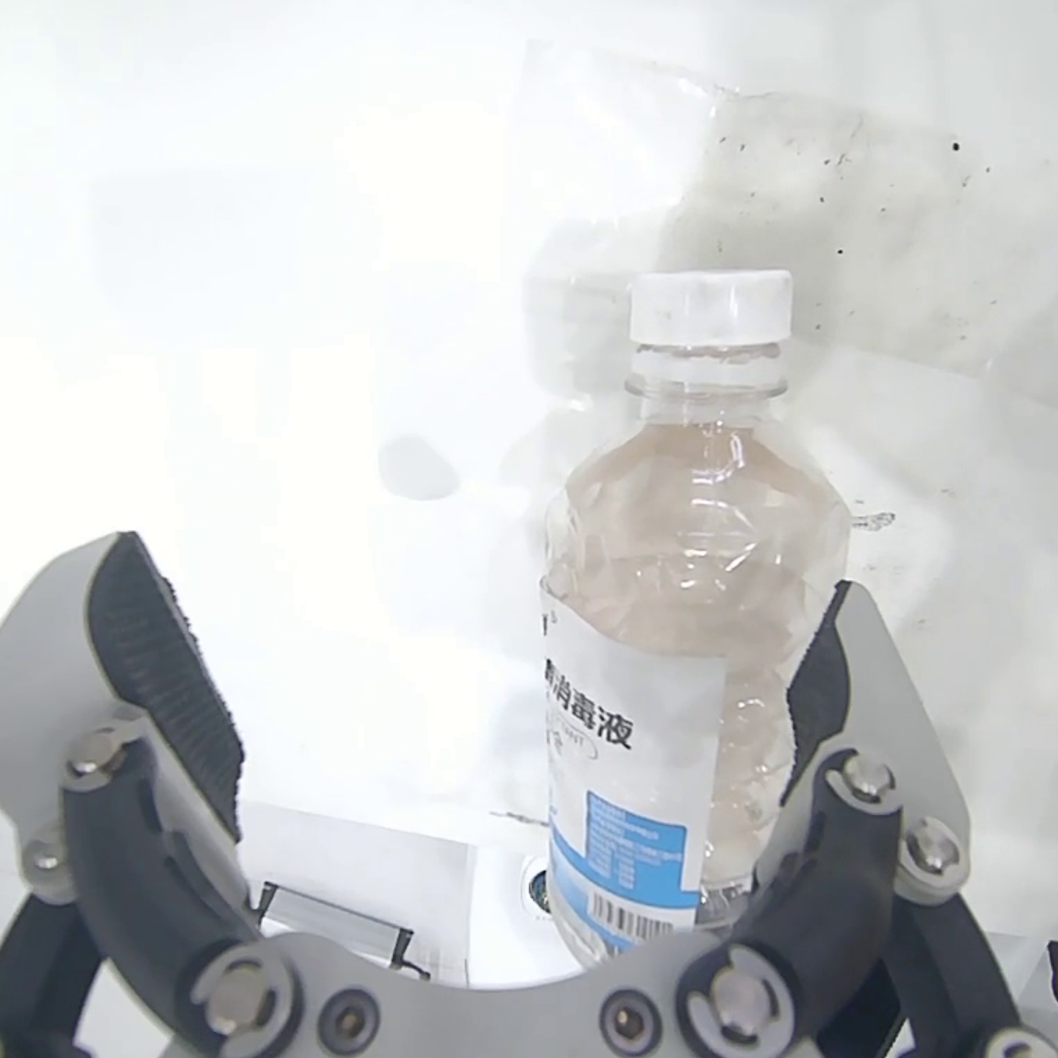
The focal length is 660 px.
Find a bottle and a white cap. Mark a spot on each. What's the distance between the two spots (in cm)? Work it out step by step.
Bottle: pixel (697, 546), depth ≈ 12.0 cm
White cap: pixel (747, 306), depth ≈ 11.2 cm
Gap in the image plane ≈ 4.1 cm
Depth gap = 12.0 − 11.2 = 0.8 cm
Total distance = √(gap in the image plane² + depth gap²) = √(4.1² + 0.8²) = 4.2 cm
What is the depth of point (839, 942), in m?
0.067
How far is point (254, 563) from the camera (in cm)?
20.2
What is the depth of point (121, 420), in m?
0.187
